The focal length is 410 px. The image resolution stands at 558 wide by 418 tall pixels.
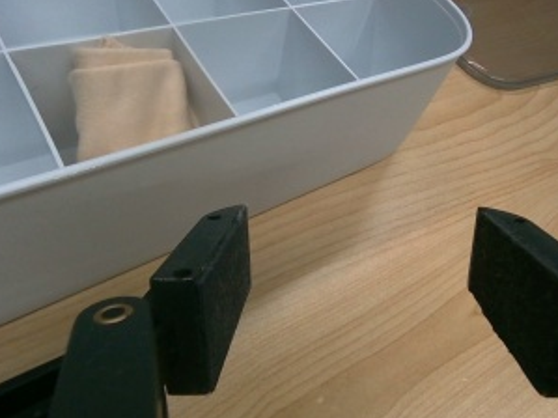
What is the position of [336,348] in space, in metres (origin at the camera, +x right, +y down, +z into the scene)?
(0.025, 0.060, 0.171)

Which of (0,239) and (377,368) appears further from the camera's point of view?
(377,368)

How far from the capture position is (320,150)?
0.568 ft

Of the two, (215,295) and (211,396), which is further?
(211,396)

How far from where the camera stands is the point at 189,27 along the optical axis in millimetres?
183

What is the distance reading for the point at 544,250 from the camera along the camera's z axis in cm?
7.2

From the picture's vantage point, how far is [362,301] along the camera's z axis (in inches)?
7.27

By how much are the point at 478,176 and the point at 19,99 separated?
0.24 metres

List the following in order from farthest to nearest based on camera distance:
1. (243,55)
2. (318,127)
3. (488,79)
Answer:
(488,79) > (243,55) > (318,127)

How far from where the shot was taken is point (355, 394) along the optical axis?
0.530 feet

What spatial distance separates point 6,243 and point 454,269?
0.19 metres

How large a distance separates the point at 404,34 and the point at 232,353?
187 millimetres

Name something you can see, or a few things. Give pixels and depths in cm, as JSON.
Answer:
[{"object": "cloth", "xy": [127, 96], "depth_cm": 16.3}]

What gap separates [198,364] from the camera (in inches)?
2.86

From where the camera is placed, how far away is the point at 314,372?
0.540 ft

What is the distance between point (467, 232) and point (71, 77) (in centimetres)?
19.9

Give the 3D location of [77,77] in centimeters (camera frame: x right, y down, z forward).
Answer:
(-7.3, -4.8, 15.6)

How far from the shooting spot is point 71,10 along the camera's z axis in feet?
0.76
